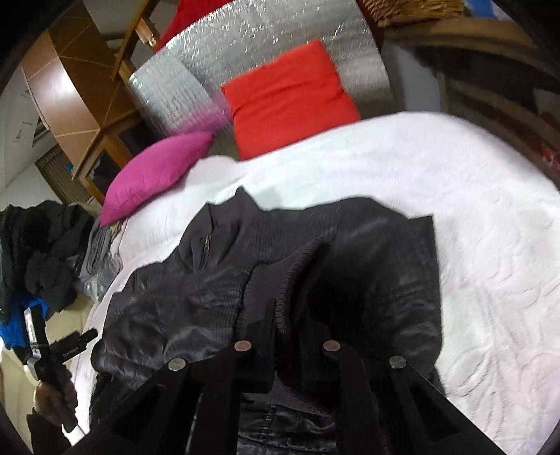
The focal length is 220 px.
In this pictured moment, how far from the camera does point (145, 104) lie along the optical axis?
0.650 meters

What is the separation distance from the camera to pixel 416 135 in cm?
32.6

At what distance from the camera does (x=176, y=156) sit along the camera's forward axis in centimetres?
50.6

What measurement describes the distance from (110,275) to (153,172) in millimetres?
409

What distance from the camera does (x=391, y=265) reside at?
0.438 ft

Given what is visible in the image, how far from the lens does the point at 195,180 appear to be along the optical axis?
1.676 ft

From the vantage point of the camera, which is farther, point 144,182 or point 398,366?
point 144,182

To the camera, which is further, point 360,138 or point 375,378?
point 360,138

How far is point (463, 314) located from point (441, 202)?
5.54 inches

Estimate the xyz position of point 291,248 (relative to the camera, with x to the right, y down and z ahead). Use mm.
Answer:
(8, 2, 230)

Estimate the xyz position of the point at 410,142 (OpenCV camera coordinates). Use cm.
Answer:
(23.5, -19.5, 31.7)

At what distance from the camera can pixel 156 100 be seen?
25.60 inches

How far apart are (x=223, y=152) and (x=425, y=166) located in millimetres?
732

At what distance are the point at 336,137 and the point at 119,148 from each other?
856 mm

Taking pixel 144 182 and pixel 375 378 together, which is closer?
pixel 375 378

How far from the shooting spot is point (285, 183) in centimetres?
37.8

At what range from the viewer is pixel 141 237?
55.3 cm
